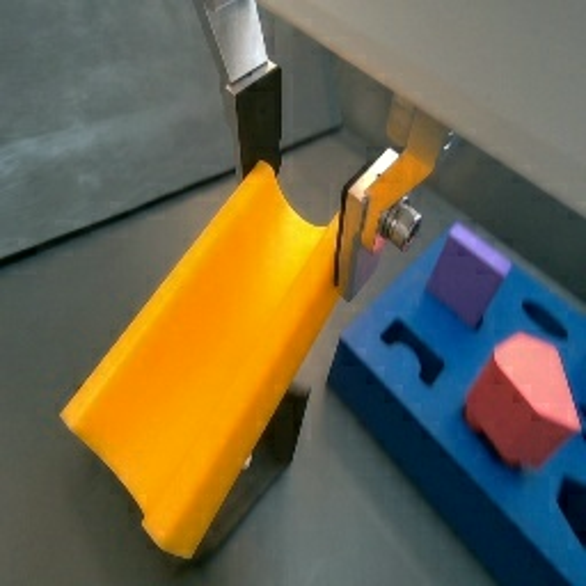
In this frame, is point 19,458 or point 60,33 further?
point 60,33

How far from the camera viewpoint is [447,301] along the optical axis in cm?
33.6

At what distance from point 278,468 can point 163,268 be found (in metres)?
0.202

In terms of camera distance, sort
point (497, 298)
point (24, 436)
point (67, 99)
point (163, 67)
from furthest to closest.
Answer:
1. point (163, 67)
2. point (67, 99)
3. point (497, 298)
4. point (24, 436)

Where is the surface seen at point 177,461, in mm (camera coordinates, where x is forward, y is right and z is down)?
(109, -33, 39)

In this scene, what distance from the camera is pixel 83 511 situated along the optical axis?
239 mm

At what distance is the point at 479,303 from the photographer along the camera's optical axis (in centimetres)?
31.5

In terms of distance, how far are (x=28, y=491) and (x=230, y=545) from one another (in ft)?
0.458

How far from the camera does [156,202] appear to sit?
1.435ft

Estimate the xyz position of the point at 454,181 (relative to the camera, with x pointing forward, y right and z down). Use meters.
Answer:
(0.540, 0.255, -0.127)

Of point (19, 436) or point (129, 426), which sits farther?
point (19, 436)

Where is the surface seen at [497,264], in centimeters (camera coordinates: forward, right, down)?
(29.9, 17.8, -1.8)

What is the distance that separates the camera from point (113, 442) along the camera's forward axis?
0.106 metres

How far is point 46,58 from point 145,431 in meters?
0.404

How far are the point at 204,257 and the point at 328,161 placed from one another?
1.551 ft

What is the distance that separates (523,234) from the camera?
1.618ft

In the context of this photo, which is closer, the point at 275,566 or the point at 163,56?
the point at 275,566

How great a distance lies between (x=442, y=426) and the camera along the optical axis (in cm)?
26.2

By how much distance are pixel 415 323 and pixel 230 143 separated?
317 mm

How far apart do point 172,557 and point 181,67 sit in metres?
0.427

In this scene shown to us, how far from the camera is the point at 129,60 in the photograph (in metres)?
0.426

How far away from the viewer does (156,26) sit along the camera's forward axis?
0.451 m

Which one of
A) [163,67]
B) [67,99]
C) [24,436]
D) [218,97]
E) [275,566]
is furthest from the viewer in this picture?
[218,97]
